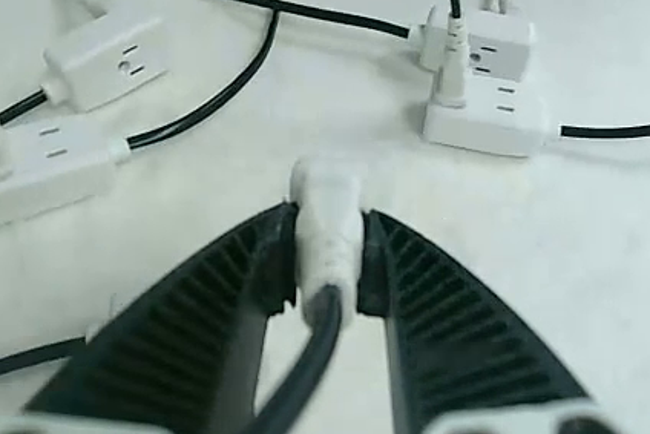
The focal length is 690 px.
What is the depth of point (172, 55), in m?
0.31
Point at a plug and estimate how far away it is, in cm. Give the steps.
Position in the image: (109, 55)
Endpoints: (44, 91), (163, 27)
Span in the image = √((163 − 44)² + (91 − 27)²) = 135 px
Real span ≈ 5.4 cm
Depth = focal length × real span / span in the image = 690 × 5.4 / 135 = 27.6 cm
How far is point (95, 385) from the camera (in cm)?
8.3
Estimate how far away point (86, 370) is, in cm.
8.5
